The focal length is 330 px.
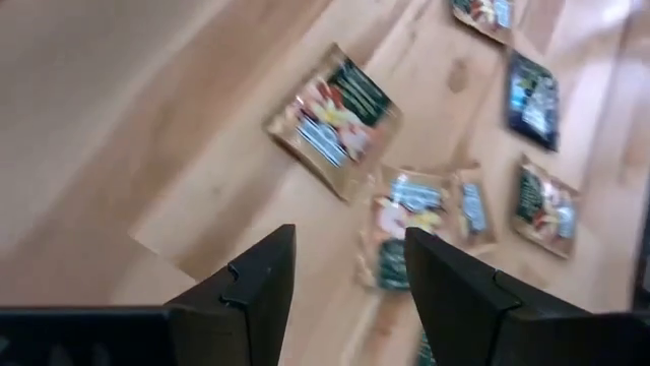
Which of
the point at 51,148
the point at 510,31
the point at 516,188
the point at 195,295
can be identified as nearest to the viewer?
the point at 195,295

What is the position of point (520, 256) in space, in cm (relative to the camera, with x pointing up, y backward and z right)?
(-5.3, -24.8, 14.7)

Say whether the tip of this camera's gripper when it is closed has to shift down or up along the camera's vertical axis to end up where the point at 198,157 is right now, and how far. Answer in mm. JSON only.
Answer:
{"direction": "up", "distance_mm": 35}

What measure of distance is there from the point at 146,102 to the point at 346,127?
0.111 metres

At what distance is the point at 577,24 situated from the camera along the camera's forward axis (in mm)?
345

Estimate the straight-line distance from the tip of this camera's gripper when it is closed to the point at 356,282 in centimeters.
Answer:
9.0

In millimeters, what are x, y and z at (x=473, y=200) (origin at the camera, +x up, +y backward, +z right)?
(-10, -233, 104)

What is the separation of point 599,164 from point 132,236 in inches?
15.41

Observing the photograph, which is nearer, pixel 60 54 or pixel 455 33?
pixel 60 54

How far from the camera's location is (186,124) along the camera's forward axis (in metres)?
0.171

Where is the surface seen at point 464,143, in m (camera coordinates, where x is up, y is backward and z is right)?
(0.033, -0.247, 0.103)

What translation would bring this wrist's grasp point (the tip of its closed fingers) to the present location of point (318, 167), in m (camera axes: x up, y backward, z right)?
(0.031, -0.085, -0.015)

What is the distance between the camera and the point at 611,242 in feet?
0.978

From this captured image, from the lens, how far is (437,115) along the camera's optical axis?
0.793 ft

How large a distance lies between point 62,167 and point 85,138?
1.6 cm

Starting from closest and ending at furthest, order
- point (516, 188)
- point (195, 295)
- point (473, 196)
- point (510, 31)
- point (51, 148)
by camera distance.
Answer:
1. point (195, 295)
2. point (51, 148)
3. point (473, 196)
4. point (516, 188)
5. point (510, 31)

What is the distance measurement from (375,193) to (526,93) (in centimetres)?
18.1

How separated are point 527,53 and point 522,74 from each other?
0.112 ft

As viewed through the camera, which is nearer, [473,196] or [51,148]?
[51,148]

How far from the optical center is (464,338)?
71mm

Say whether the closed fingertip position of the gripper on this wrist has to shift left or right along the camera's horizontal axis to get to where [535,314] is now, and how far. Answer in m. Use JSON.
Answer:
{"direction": "right", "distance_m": 0.025}

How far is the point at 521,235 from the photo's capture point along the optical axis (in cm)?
25.2

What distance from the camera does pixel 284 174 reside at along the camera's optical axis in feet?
0.615

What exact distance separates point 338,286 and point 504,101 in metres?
0.211

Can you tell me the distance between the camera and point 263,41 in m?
0.198

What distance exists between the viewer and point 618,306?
284mm

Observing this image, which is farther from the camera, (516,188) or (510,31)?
(510,31)
